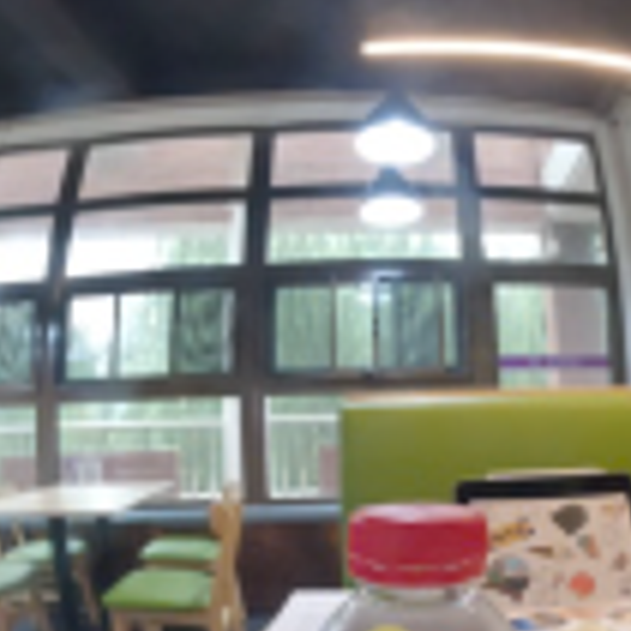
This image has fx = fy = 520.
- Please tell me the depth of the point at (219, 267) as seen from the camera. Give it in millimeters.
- 3180 millimeters
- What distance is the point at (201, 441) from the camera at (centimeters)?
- 293.2 centimeters
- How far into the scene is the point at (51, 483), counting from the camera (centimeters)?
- 287.8 centimeters
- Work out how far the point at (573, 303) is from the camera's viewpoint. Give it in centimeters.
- 311.2 centimeters
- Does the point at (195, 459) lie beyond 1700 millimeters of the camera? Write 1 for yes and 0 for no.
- 1
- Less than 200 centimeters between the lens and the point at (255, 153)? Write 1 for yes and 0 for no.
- 0
